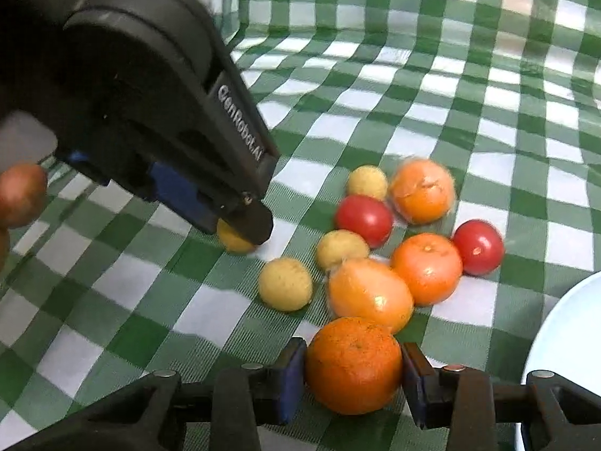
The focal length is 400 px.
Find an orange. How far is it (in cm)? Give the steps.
Pixel: (353, 361)
Edge pixels: (352, 317), (352, 414)
Size in pixels = 414 - 317 = 97 px
Physical size ≈ 3.3 cm
Depth = focal length · physical size / size in pixels = 400 · 3.3 / 97 = 13.6 cm
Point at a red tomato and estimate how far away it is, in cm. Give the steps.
Pixel: (364, 216)
Edge pixels: (340, 203), (390, 233)
Size in pixels = √((390 - 340)² + (233 - 203)²) = 58 px
Physical size ≈ 3.3 cm
Depth = focal length · physical size / size in pixels = 400 · 3.3 / 58 = 22.8 cm
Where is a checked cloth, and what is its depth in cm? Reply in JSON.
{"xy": [587, 59], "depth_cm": 35.3}
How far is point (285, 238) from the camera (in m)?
0.234
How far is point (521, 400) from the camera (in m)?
0.086
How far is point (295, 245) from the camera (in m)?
0.231
